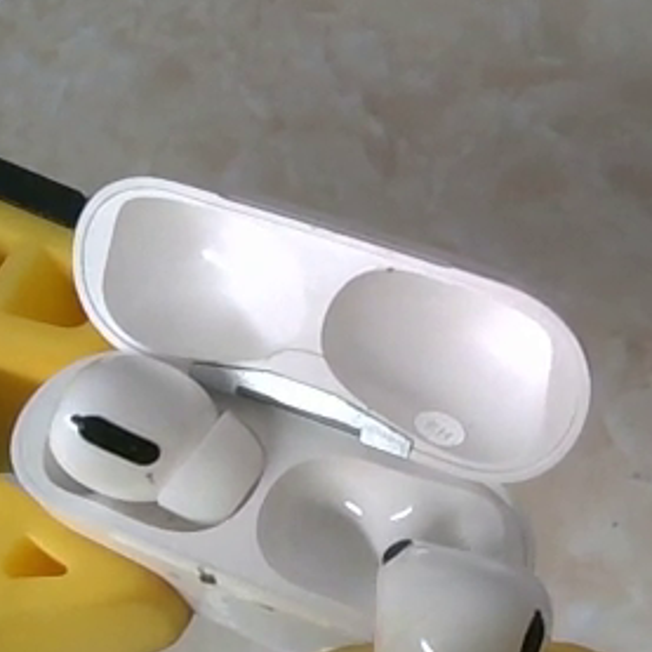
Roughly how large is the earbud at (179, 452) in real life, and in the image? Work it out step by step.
Actual span: about 2.1 cm
Edges: (63, 394), (250, 487)
Apparent span = sqrt((250 - 63)^2 + (487 - 394)^2) = 209 px
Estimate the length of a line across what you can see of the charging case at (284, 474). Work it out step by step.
Actual span: about 4.5 cm
Edges: (238, 627), (357, 237)
Apparent span = sqrt((357 - 238)^2 + (627 - 237)^2) = 408 px
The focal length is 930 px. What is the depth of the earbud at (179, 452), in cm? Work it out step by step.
Depth = focal length * actual span / apparent span = 930 * 2.1 / 209 = 9.3 cm
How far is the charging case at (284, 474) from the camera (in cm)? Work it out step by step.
Depth = focal length * actual span / apparent span = 930 * 4.5 / 408 = 10.3 cm
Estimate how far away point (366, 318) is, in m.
0.098
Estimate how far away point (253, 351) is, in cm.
10.2
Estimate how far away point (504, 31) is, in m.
0.438
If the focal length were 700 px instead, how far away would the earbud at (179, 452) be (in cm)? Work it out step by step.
Depth = focal length * actual span / apparent span = 700 * 2.1 / 209 = 7.0 cm
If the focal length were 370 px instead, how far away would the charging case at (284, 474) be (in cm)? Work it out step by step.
Depth = focal length * actual span / apparent span = 370 * 4.5 / 408 = 4.1 cm
